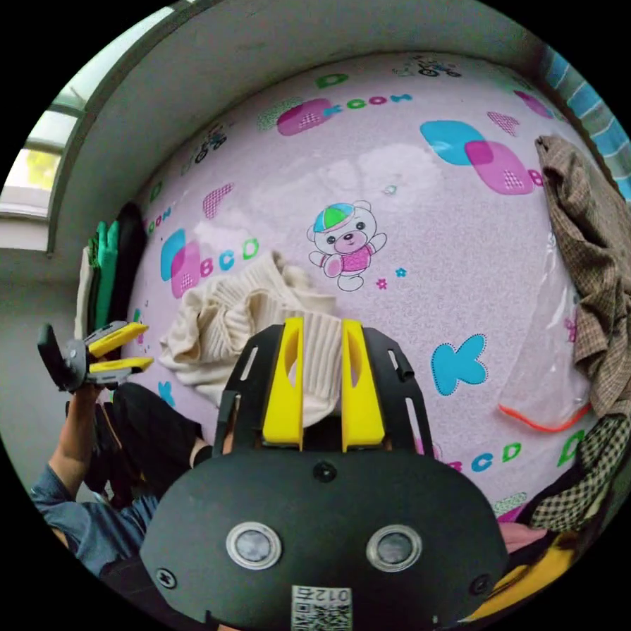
the spot at pixel (357, 271) z distance from camera = 25.3 cm
distance camera to the spot at pixel (188, 266) = 37.1 cm
distance between the spot at pixel (175, 185) and the spot at pixel (218, 253) = 37.2 cm
the spot at pixel (188, 266) distance from the spot at pixel (484, 397) = 57.4 cm
distance from camera to the spot at pixel (457, 426) = 20.4 cm
sensor-to-spot at pixel (396, 488) distance = 3.7 cm
